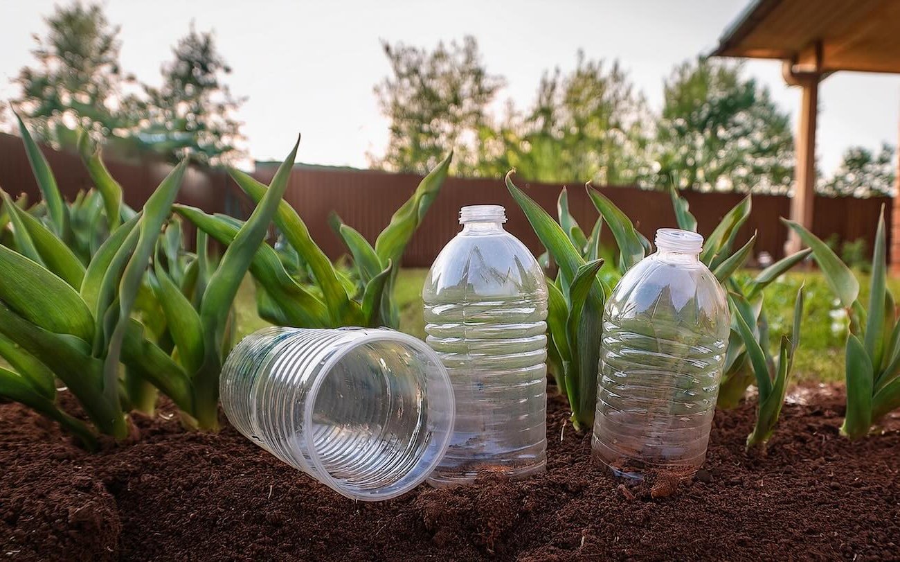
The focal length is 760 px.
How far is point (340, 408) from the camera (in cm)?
66.9
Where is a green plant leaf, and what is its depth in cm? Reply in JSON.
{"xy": [228, 292], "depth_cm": 65.3}
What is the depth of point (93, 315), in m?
0.626
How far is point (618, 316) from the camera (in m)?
0.622
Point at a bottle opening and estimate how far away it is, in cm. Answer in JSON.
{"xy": [380, 417], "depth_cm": 64.6}
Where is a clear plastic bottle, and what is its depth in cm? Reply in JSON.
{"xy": [489, 348], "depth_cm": 65.8}
